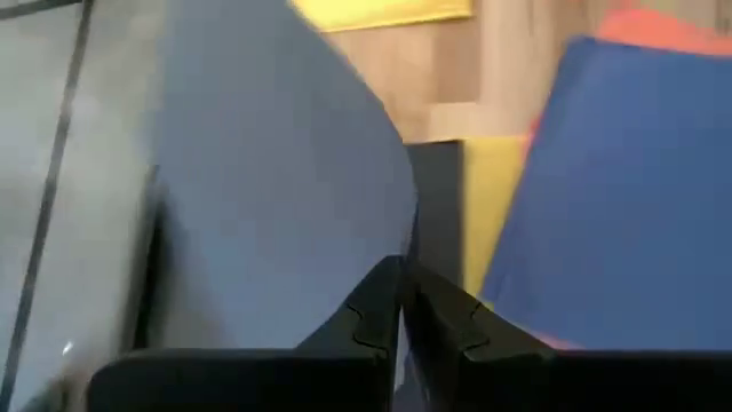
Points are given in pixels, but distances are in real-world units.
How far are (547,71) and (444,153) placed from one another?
4.16 inches

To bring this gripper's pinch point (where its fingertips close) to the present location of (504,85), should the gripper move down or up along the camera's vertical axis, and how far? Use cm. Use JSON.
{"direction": "up", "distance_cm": 12.2}

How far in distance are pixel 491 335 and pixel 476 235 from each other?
0.239 meters

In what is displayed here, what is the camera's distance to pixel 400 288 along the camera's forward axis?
0.272 ft

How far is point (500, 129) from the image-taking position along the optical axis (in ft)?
0.988

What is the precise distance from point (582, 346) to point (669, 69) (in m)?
0.214

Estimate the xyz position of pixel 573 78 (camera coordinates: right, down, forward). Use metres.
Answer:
(0.163, -0.104, 0.291)

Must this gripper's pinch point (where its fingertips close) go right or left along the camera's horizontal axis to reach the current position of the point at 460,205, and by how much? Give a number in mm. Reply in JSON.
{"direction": "right", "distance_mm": 64}

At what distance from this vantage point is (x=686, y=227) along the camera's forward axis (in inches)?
9.93

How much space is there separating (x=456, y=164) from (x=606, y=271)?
0.441 feet

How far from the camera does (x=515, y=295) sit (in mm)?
275

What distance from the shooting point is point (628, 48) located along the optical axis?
0.931 ft

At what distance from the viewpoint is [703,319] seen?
241 mm

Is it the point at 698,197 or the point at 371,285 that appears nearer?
the point at 371,285

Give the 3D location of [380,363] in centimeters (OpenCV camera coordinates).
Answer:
(0.1, 1.5, 3.5)

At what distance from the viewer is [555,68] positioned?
298 mm

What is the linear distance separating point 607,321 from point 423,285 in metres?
0.239

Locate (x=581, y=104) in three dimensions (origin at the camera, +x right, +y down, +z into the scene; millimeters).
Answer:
(166, -81, 286)

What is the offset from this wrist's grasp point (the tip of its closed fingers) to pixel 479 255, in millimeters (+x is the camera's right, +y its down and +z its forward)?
(76, 17, 178)

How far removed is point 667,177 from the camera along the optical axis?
0.260m

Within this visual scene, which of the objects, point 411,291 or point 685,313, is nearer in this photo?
point 411,291

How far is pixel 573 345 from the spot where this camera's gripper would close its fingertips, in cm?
21.5

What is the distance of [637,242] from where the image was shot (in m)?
0.259

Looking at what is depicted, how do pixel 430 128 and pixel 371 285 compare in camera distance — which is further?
pixel 430 128

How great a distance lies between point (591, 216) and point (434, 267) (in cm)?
12.2
